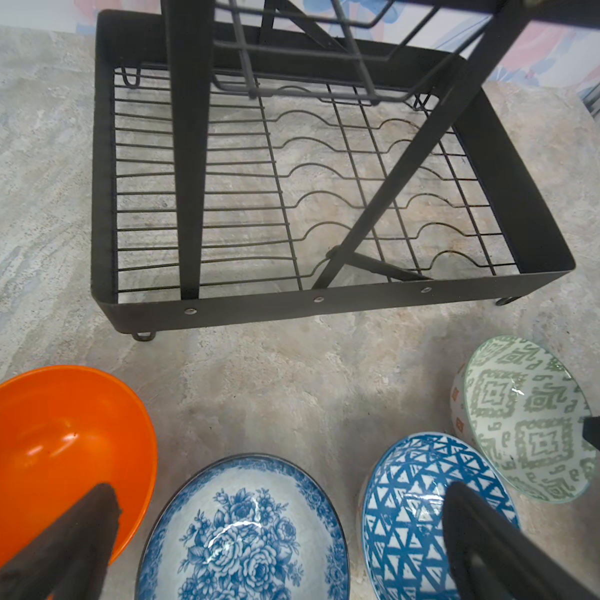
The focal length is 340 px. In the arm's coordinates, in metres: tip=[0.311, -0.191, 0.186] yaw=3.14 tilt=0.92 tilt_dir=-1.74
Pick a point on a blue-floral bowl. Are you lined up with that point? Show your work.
Blue-floral bowl: at (244, 536)
Spot straight below the gripper: (231, 488)
Gap right in the picture ≈ 0.011 m
Gap up in the picture ≈ -0.028 m
Picture right, in the arm's axes = (cos(yaw), sin(yaw)) = (cos(3.14), sin(3.14)) = (-1.000, 0.002)
Picture up, in the arm's axes = (-sin(yaw), cos(yaw)) = (-0.002, -1.000)
Move = gap right · picture right + gap up · picture up = 0.011 · (-1.000, 0.002) + (-0.028) · (-0.002, -1.000) = (-0.011, 0.028) m
New position = tip + move = (0.311, -0.191) + (-0.011, 0.028) = (0.300, -0.163) m
Distance to move = √((-0.011)² + 0.028²) = 0.030 m
Lined up (within 0.02 m)? 0.030 ≥ 0.02, so no
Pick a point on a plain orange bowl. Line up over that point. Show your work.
Plain orange bowl: at (31, 456)
Spot straight below the gripper: (231, 488)
Gap right in the picture ≈ -0.126 m
Gap up in the picture ≈ 0.020 m
Picture right, in the arm's axes = (cos(yaw), sin(yaw)) = (cos(3.14), sin(3.14)) = (-1.000, 0.002)
Picture up, in the arm's axes = (-sin(yaw), cos(yaw)) = (-0.002, -1.000)
Move = gap right · picture right + gap up · picture up = -0.126 · (-1.000, 0.002) + 0.020 · (-0.002, -1.000) = (0.126, -0.020) m
New position = tip + move = (0.311, -0.191) + (0.126, -0.020) = (0.437, -0.211) m
Distance to move = √(0.126² + (-0.020)²) = 0.128 m
Already lined up (within 0.02 m)? 0.128 ≥ 0.02, so no
